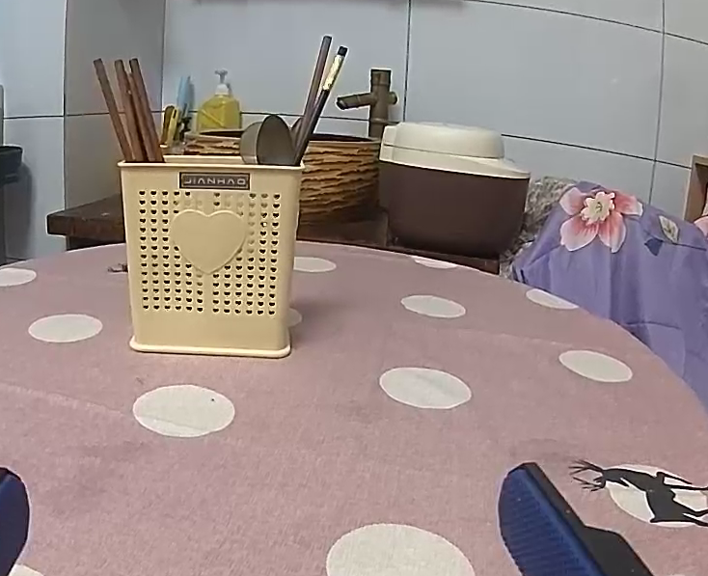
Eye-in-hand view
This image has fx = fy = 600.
For this image, determine the depth of pixel (362, 107).
51.1 in
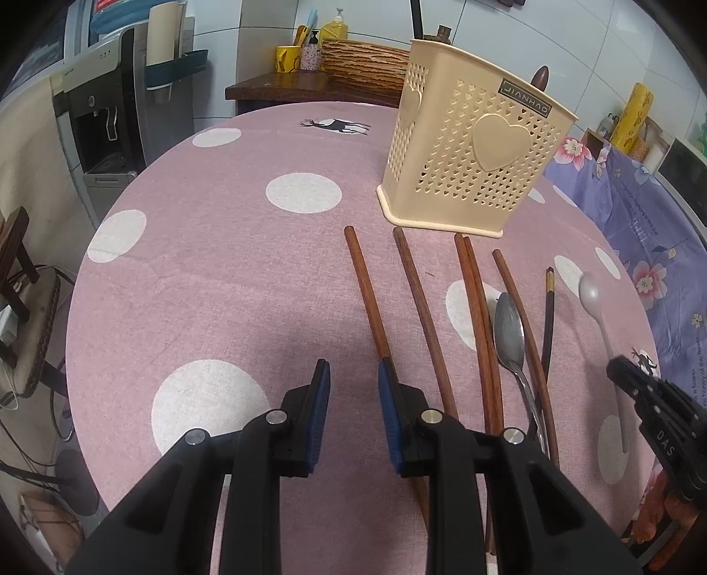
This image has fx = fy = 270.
For this image, determine the depth of pixel (347, 236).
8.1 in
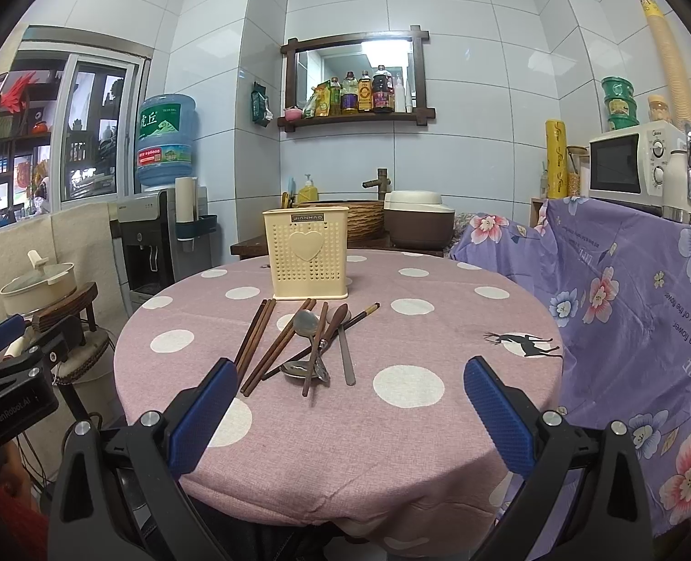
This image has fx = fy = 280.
For this image, determine the depth of pixel (572, 210).
29.1 in
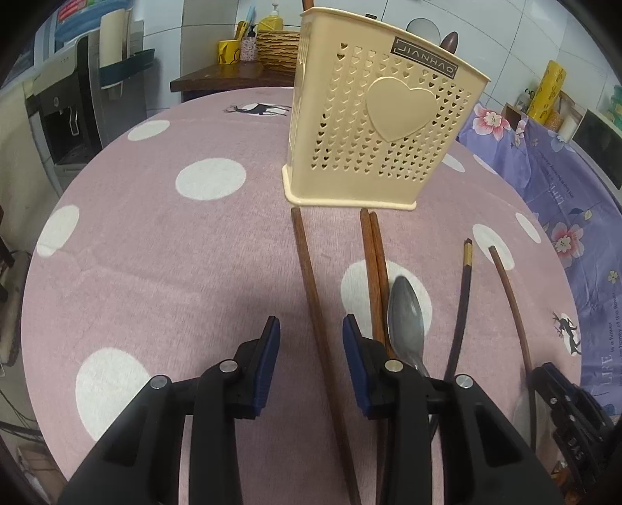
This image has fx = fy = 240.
For this image, determine the depth of pixel (357, 242).
7.3 in
